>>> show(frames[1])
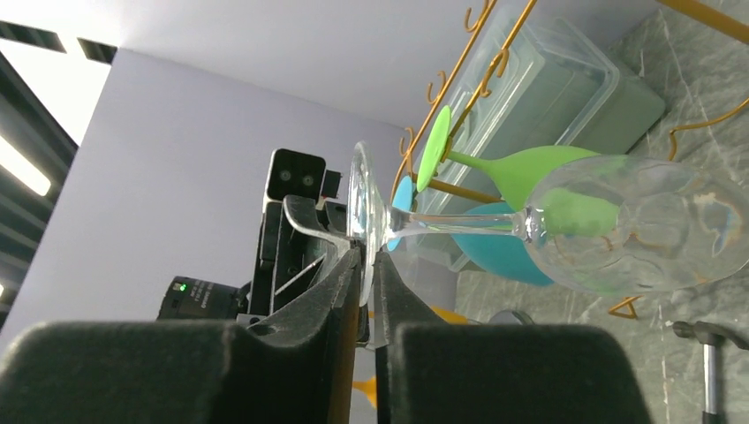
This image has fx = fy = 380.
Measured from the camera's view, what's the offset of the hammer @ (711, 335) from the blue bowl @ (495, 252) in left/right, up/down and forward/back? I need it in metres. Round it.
0.22 right, 0.09 down, 0.01 forward
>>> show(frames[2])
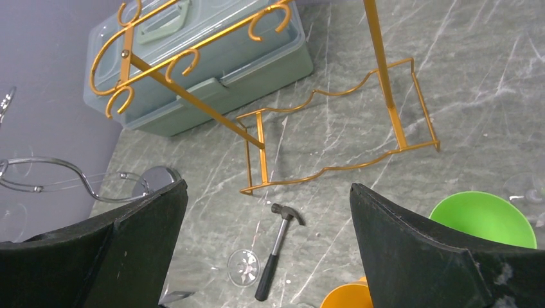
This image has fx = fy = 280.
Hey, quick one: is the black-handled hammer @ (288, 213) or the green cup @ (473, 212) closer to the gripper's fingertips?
green cup
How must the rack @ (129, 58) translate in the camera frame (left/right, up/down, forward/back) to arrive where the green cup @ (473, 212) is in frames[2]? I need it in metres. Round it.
0.36 right, 0.16 down, 0.03 forward
